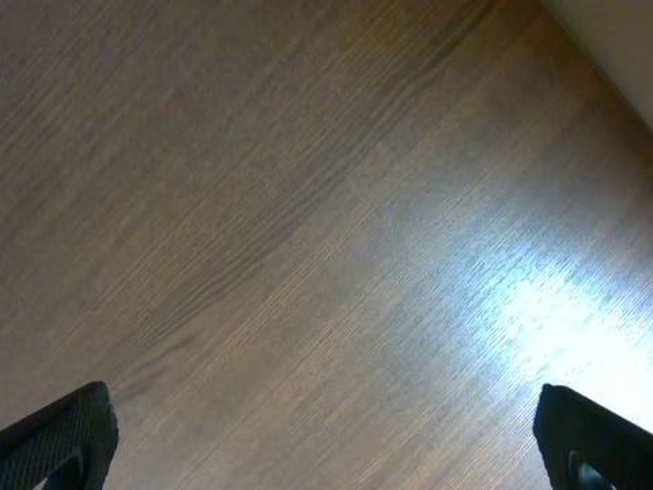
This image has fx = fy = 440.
Input: Need depth of the surface at (524,102) from the camera.
Output: 34.7 centimetres
Input: How much distance separates the camera from the surface at (648,21)?
Output: 28.0 centimetres
Input: What distance is the surface at (206,125) from the camera at?
Output: 32.1 centimetres
